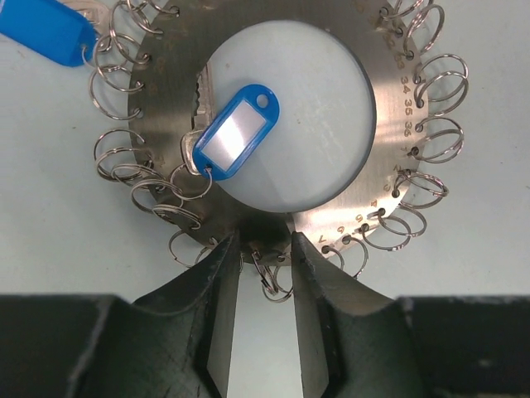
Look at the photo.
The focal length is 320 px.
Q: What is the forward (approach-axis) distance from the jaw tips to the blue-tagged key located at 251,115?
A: 0.035 meters.
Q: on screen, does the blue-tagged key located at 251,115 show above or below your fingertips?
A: Above.
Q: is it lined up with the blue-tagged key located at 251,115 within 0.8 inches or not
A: No.
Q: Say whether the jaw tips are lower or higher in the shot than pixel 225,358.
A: Higher.
